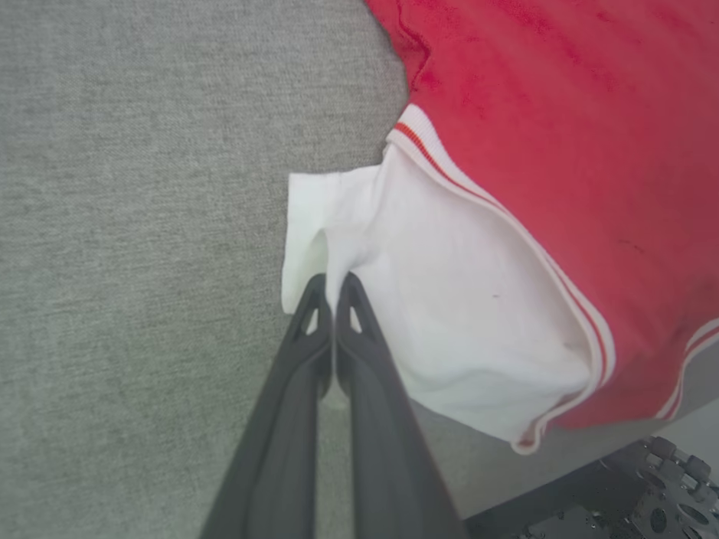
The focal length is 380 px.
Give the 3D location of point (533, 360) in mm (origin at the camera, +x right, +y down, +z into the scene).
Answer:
(59, 31, 131)

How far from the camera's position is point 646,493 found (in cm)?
39.9

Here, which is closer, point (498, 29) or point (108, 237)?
point (108, 237)

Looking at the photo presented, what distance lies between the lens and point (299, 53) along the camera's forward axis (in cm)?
14.5

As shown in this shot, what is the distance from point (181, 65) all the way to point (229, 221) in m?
0.06

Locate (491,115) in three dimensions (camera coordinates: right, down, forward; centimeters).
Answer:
(5.6, -6.5, 15.8)

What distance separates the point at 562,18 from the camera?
18.4cm

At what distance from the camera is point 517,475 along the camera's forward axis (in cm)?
16.7

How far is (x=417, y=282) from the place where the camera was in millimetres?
136

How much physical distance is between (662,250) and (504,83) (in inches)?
4.42

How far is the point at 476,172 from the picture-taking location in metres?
0.15

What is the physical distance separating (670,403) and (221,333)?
206 mm

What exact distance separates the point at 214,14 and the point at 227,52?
0.69 inches

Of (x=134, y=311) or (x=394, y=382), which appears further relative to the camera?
(x=134, y=311)

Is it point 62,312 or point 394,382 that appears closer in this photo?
point 394,382

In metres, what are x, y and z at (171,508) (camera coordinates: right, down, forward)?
(-0.062, 0.079, 0.120)

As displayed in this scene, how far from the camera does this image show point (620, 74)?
0.635 feet

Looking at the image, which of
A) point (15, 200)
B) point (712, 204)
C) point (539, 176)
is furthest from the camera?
point (712, 204)

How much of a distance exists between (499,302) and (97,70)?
0.17 m

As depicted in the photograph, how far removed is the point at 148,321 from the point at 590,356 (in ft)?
0.49

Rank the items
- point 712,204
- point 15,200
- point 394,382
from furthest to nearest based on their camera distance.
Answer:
point 712,204 > point 15,200 > point 394,382

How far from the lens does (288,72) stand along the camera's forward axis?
5.63 inches

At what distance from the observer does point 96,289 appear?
0.12m
